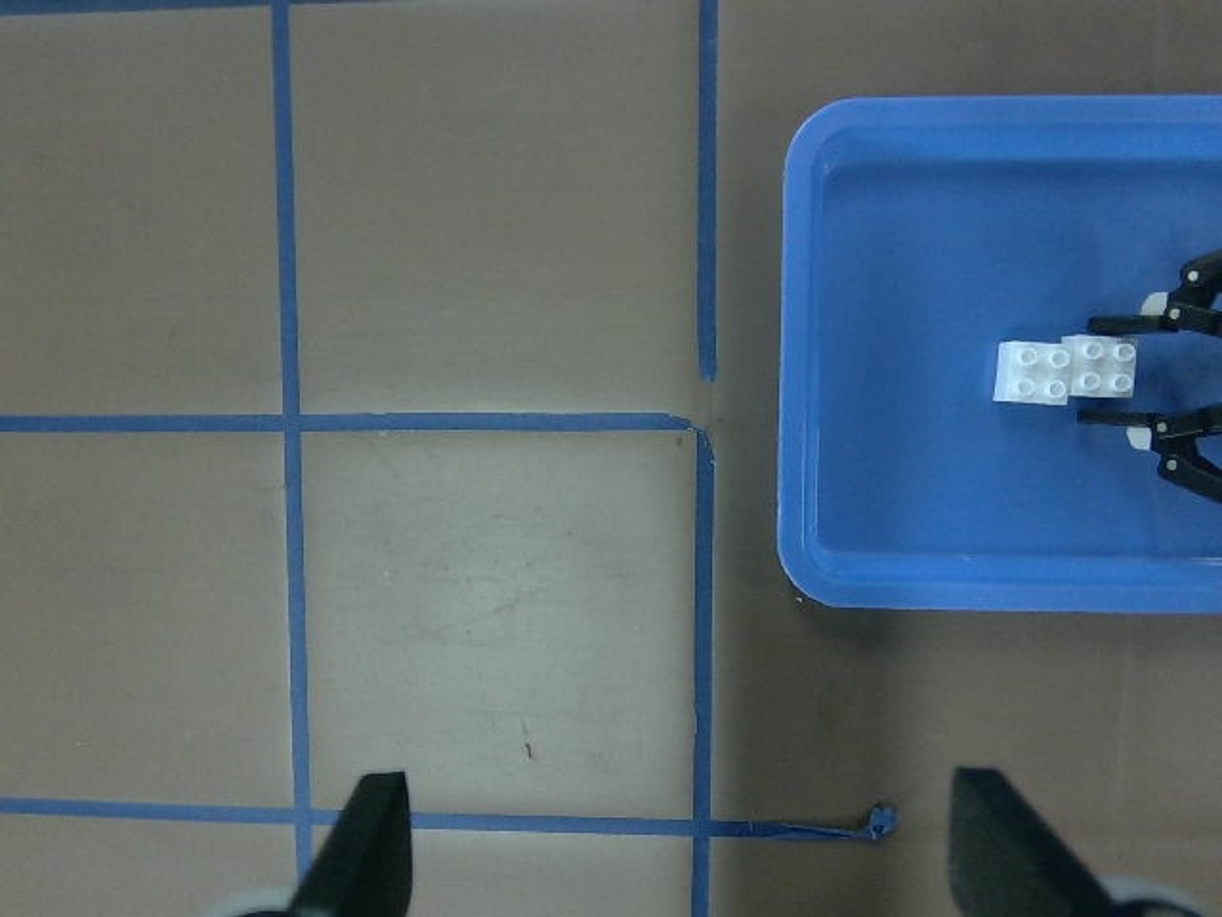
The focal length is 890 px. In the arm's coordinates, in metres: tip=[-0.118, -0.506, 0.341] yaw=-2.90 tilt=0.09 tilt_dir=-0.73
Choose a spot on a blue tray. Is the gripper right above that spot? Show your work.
Blue tray: at (957, 228)
Where the gripper would land: (674, 538)
Offset right in the picture ≈ 0.158 m
Offset up in the picture ≈ 0.170 m
Picture right, in the arm's axes = (cos(yaw), sin(yaw)) = (cos(-2.90), sin(-2.90)) = (-0.971, -0.239)
Picture up, in the arm's axes = (-sin(yaw), cos(yaw)) = (0.239, -0.971)
Move = offset right * picture right + offset up * picture up = 0.158 * (-0.971, -0.239) + 0.170 * (0.239, -0.971) = (-0.113, -0.203) m
Target = tip + move = (-0.118, -0.506) + (-0.113, -0.203) = (-0.231, -0.709) m
Length of the move = sqrt((-0.113)^2 + (-0.203)^2) = 0.232 m
Lined up (within 0.02 m)? 0.232 >= 0.02, so no
